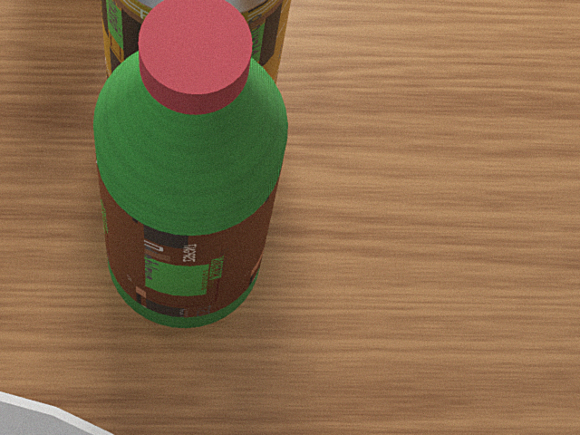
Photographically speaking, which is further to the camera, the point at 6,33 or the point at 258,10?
the point at 6,33

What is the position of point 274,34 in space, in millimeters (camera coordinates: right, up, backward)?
(-5, 62, -479)

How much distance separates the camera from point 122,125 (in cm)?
40.2

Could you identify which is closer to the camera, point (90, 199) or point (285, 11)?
point (285, 11)

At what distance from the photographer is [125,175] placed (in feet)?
1.34

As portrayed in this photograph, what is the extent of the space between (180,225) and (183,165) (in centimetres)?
2.8

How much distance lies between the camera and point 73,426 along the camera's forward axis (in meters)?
0.47

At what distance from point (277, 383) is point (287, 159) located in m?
0.09

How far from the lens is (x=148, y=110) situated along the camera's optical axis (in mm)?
390

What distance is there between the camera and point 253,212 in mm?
432

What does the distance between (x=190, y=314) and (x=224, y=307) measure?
0.01 meters

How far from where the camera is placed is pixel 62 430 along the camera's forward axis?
1.539 feet

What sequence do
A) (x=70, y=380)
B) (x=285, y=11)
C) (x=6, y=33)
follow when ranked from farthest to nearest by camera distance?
1. (x=6, y=33)
2. (x=70, y=380)
3. (x=285, y=11)

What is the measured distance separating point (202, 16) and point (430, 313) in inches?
7.92

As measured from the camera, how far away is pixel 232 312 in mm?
531

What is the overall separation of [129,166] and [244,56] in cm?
5.6

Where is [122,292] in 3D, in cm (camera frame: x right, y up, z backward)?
(-6.2, -2.8, -52.0)

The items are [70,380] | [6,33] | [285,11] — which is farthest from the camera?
[6,33]

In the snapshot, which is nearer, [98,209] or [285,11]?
[285,11]

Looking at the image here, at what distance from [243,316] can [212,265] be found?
74 mm

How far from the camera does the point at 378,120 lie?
0.56 meters

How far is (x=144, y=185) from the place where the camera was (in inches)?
16.02

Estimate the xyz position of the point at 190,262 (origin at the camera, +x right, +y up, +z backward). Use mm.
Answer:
(-32, -14, -452)
